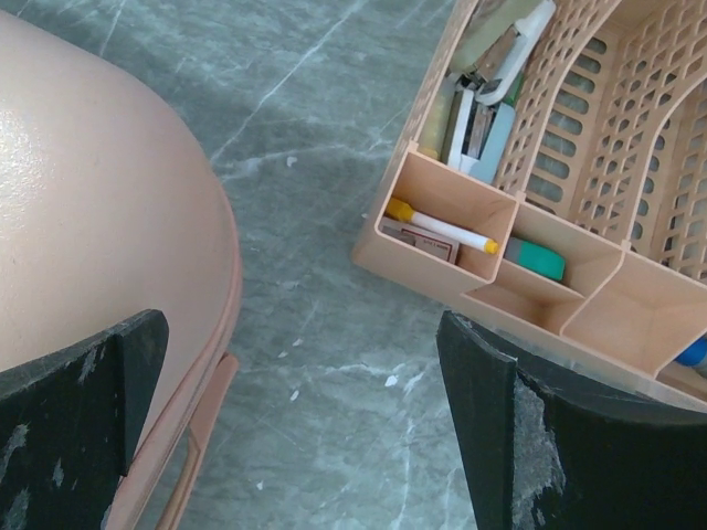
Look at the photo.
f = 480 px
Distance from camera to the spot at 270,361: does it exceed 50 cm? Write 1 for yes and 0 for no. 0
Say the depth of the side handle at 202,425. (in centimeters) That's 26.7 cm.
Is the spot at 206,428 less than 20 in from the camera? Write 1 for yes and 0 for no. 1
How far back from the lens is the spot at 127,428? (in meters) About 0.116 m from the camera.
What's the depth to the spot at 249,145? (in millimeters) 393 mm.
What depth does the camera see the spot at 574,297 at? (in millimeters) It's about 358 mm away.
